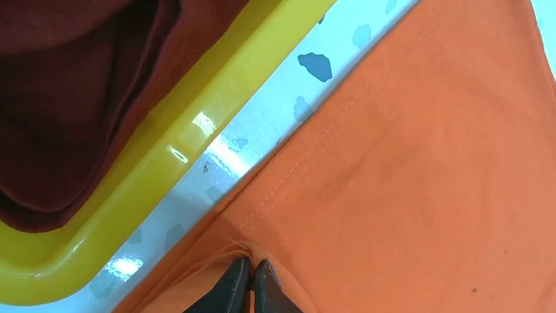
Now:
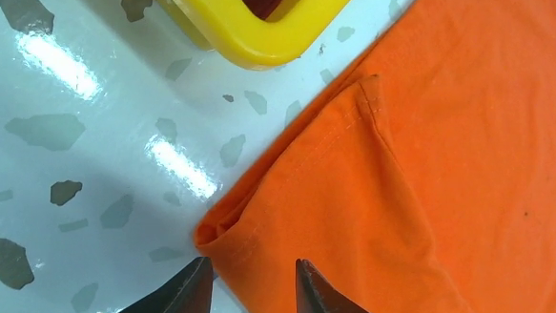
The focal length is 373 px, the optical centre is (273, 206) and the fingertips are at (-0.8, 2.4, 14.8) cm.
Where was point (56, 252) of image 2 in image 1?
out of view
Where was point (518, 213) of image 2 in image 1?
[464, 290]
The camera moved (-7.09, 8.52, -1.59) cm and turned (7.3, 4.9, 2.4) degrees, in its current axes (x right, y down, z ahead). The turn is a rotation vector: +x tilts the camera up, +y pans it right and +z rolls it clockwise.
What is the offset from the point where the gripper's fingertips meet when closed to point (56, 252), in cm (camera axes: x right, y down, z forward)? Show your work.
Match in image 1: out of view, so can't triangulate
Depth by eye ≈ 14.6 cm
Right of the camera = (x − centre x) × depth ÷ focal length = (56 − 273) × 14.6 ÷ 373 = -8.5 cm
Down from the camera = (y − centre y) × depth ÷ focal length = (252 − 206) × 14.6 ÷ 373 = 1.8 cm
Offset = (right, down, depth) − fingertips = (-8.5, 1.8, 14.6) − (-0.8, 2.4, 14.8) = (-7.7, -0.6, -0.2) cm
Is that point where the fingertips would close? no
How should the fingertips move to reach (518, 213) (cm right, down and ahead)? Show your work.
Match in image 1: (464, 290)
Lens distortion: small
Without the rotation = (464, 290) rotated by (-7.3, -4.9, -2.4) degrees = (436, 330)
Disparity in y = 330 − 213 = 117 px
Pixels from centre = 330 − 206 = 124 px
Depth = (focal length × move down − pixels from centre × move ahead) ÷ disparity = (373 × 8.52 − 124 × (-1.59)) ÷ 117 = (3177.96 − (-197.16)) ÷ 117 = 3375.12 ÷ 117 = 28.8 cm
Right of the camera ≈ 19.1 cm
Down from the camera ≈ 0.5 cm
Offset = (right, down, depth) − fingertips = (19.1, 0.5, 28.8) − (-0.8, 2.4, 14.8) = (19.9, -1.9, 14.0) cm
Is that point where the fingertips would close? no
